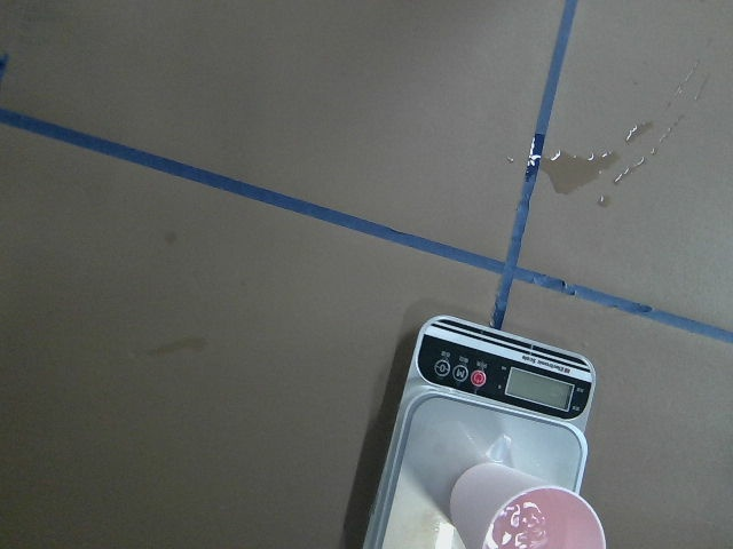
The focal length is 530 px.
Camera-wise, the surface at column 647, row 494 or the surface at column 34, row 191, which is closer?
The surface at column 34, row 191
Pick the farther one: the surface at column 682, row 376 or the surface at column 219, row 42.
The surface at column 682, row 376
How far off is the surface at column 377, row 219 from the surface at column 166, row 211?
About 156 millimetres
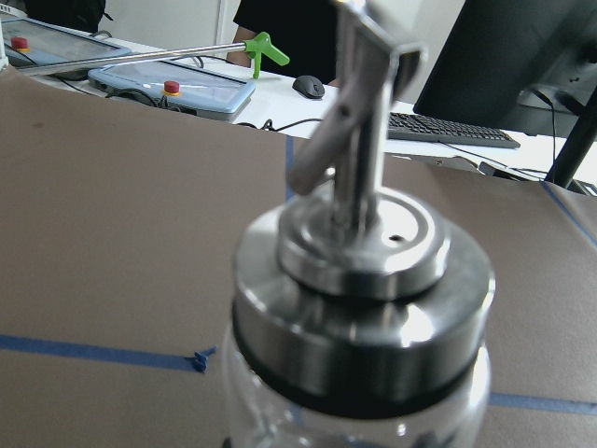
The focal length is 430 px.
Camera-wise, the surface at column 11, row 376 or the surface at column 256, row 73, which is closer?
The surface at column 11, row 376
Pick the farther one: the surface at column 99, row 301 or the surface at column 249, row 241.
The surface at column 99, row 301
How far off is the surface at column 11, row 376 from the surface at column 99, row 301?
About 68 millimetres
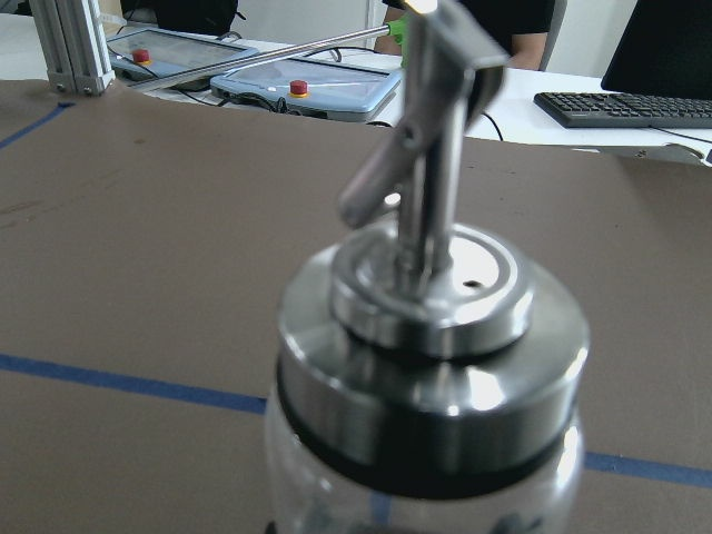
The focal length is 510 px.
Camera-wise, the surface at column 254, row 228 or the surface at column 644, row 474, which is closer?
The surface at column 644, row 474
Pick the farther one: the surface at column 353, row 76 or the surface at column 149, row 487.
The surface at column 353, row 76
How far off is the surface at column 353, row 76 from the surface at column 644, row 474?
About 848 millimetres
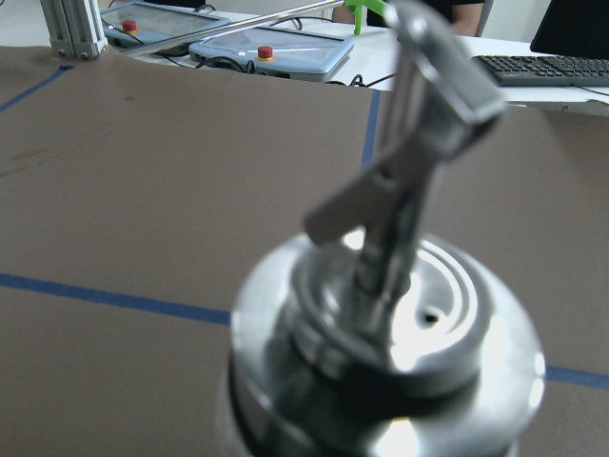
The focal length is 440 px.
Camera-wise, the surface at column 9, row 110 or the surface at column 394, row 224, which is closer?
The surface at column 394, row 224
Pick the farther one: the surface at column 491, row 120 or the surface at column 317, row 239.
The surface at column 317, row 239
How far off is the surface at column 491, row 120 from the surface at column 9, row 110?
About 525 millimetres
